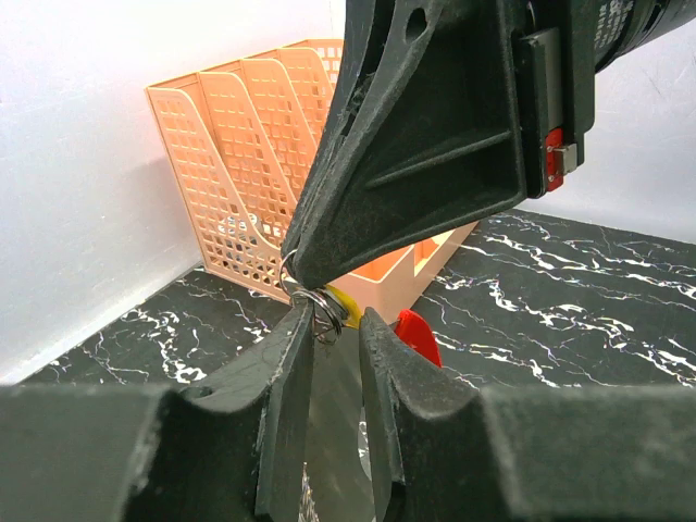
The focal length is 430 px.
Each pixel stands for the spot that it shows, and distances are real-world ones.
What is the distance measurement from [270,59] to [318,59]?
3.32 inches

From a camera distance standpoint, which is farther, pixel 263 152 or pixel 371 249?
pixel 263 152

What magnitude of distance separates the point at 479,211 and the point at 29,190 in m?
0.552

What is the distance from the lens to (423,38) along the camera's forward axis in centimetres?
11.4

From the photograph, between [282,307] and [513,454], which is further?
[282,307]

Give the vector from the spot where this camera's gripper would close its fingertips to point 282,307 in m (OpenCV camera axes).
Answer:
(-0.075, 0.039, 0.423)

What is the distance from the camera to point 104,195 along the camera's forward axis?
56.8cm

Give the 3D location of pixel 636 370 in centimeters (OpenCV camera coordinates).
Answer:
(30.2, 10.8, 42.9)

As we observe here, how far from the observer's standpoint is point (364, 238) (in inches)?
5.32

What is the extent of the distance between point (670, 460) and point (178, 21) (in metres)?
0.702

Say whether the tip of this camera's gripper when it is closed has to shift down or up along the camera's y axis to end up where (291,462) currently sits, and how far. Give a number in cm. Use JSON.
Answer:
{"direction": "down", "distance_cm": 2.3}

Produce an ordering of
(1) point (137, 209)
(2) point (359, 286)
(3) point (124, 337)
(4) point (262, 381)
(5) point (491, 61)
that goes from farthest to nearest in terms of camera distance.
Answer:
(1) point (137, 209) → (3) point (124, 337) → (2) point (359, 286) → (5) point (491, 61) → (4) point (262, 381)

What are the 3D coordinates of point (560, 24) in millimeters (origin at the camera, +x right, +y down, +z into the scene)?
(63, -68, 119)

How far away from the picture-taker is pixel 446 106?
13.1 centimetres

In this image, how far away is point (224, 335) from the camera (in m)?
0.538

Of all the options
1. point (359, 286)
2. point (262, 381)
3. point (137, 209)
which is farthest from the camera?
point (137, 209)

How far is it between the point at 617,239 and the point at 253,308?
20.91 inches

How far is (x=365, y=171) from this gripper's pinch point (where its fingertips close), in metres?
0.052

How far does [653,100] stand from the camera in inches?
22.39

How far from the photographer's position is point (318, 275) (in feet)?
0.438

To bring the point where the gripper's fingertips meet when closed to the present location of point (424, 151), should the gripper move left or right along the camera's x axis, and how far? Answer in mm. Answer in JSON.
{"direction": "right", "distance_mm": 28}

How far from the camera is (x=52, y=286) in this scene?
54.3cm

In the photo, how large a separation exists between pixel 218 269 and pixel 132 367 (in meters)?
0.188

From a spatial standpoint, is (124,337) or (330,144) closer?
(330,144)

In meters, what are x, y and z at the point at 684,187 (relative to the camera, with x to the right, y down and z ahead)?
(0.492, -0.109, 0.601)

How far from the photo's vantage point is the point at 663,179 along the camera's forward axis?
61.0 cm

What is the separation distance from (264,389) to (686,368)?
1.673ft
